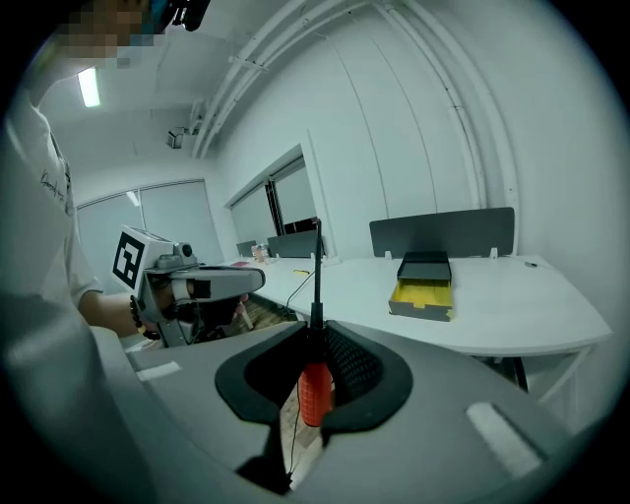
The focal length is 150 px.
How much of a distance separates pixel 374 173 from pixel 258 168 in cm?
137.3

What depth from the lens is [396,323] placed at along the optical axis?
0.397 metres

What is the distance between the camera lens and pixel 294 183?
1547 millimetres

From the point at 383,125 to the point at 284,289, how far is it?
1.186 meters

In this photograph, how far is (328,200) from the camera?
3.794ft

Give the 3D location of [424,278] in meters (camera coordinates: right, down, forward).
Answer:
(0.399, 0.107, 0.475)

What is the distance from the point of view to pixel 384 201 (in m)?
0.898

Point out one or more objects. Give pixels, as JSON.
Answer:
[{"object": "screwdriver", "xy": [312, 387]}]

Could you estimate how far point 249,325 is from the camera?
1629mm

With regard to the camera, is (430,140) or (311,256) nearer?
(430,140)

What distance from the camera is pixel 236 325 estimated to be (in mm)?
1773

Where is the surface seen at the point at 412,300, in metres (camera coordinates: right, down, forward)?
(0.343, 0.184, 0.462)

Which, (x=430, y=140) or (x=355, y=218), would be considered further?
(x=355, y=218)

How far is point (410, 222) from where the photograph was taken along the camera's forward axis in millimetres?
730

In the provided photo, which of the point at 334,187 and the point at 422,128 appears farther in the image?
the point at 334,187

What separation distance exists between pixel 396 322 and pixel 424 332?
0.091 metres

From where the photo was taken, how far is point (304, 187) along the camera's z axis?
4.863 ft

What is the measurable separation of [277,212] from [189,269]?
1.771 metres
